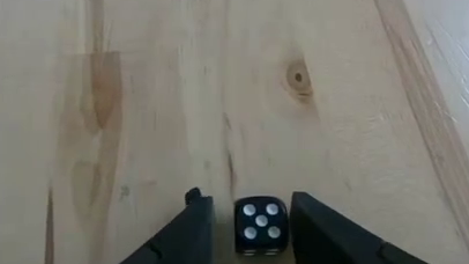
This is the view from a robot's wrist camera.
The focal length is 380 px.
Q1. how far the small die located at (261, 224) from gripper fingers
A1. 4 millimeters

